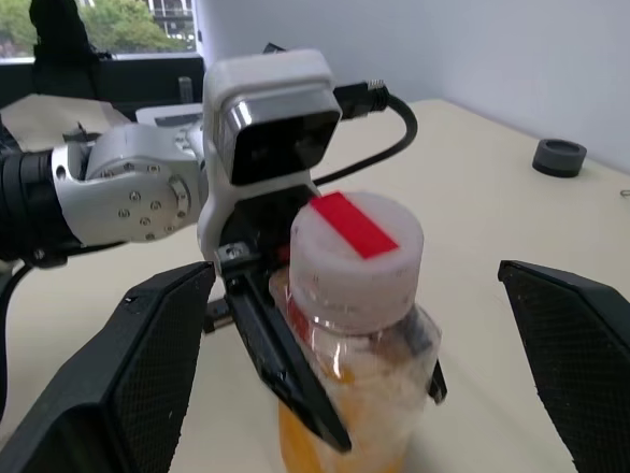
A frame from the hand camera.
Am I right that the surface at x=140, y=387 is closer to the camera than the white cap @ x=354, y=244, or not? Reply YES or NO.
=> YES
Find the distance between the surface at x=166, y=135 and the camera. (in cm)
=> It's 24.9 centimetres away.
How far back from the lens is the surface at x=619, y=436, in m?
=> The camera is 0.064 metres from the surface at x=619, y=436.
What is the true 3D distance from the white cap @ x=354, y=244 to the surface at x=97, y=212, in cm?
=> Looks like 17.7 centimetres.
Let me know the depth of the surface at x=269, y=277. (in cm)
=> Around 17.1 centimetres.
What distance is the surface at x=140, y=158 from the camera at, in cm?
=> Looks like 23.1 centimetres.
